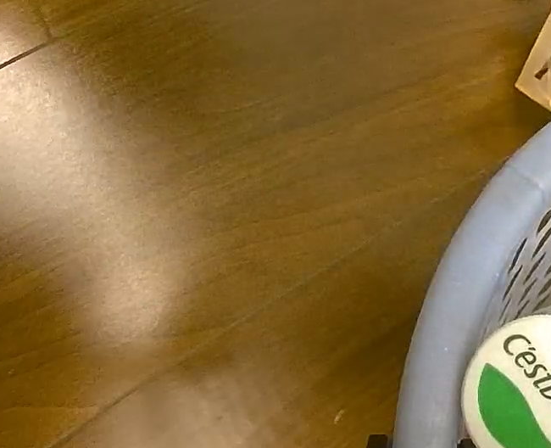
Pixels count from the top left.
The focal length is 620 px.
**Question:** Say the depth of the surface at (349, 344). Measure in cm. Number only.
**Answer:** 26.9

**Question:** Distance of the surface at (91, 162) from the lens, in cm? Number only.
**Answer:** 24.4

**Question:** Give me the direct distance from the surface at (245, 140) to the surface at (223, 366). Measure in cm. Number only.
**Answer:** 9.3

**Question:** Check: the surface at (88, 53) nearer than 50 centimeters to camera?
**Answer:** yes

